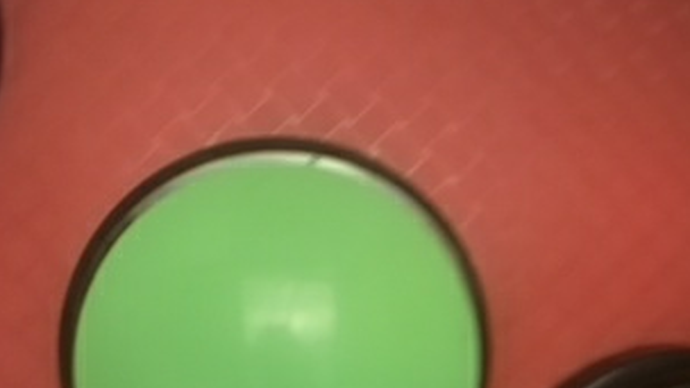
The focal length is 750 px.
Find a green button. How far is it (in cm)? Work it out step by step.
Pixel: (273, 323)
Endpoints: (66, 355), (482, 355)
Size in pixels = 482 - 66 = 416 px
True size ≈ 7.3 cm
Distance from the camera = focal length · true size / size in pixels = 750 · 7.3 / 416 = 13.2 cm
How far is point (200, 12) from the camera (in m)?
0.159
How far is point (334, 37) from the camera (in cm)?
16.3
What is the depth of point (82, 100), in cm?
15.6
